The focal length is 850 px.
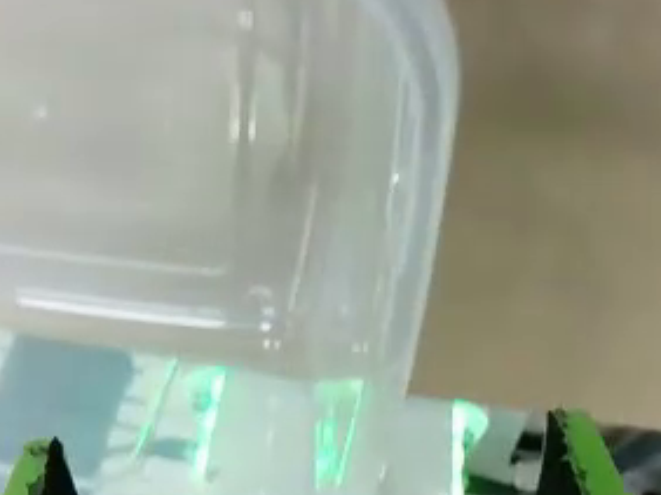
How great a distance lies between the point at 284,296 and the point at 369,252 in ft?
0.111

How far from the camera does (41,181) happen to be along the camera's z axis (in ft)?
0.843

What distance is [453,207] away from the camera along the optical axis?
0.253m

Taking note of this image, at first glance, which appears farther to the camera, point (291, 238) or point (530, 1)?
point (291, 238)

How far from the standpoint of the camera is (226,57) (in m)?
0.226

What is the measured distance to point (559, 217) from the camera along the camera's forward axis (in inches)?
9.93

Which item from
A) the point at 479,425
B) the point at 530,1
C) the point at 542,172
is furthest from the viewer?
the point at 479,425

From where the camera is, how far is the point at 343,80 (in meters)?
0.229

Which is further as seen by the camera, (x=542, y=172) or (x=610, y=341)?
(x=610, y=341)

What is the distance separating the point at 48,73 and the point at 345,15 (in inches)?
3.43

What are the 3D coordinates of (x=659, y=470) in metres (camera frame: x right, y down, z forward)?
(0.635, 0.425, 1.517)

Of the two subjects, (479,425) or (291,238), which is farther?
(479,425)

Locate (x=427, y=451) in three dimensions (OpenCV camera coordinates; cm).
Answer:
(5.1, 10.6, 43.3)

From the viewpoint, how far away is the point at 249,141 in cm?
24.3

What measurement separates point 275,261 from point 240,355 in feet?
0.147

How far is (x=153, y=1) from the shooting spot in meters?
0.217

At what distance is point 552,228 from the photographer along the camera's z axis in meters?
0.255

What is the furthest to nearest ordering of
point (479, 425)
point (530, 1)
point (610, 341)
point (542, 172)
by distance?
point (479, 425)
point (610, 341)
point (542, 172)
point (530, 1)

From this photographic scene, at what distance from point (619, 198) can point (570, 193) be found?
0.016 meters

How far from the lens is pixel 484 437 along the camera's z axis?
49.4 centimetres

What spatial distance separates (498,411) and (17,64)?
8.12 inches

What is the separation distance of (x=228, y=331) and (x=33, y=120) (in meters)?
0.098

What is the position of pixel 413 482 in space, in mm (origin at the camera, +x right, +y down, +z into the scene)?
(42, 117, 415)
